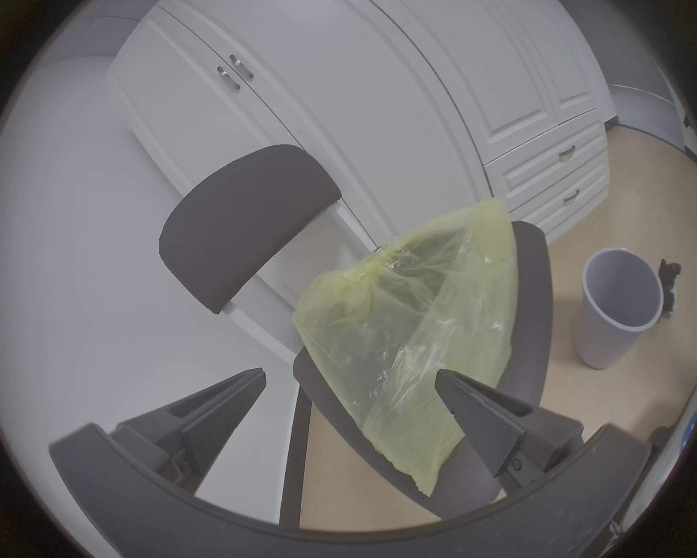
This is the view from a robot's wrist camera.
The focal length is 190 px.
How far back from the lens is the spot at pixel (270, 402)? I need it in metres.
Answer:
0.628 m
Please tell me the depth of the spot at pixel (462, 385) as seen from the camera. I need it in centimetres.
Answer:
6.8 cm
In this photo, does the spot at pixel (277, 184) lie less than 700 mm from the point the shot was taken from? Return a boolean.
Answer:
True
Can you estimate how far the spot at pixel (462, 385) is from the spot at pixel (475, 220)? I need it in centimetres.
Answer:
27.0 cm
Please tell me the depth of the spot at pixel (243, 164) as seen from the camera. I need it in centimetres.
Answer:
31.7 cm
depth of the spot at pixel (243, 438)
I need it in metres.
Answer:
0.457 m
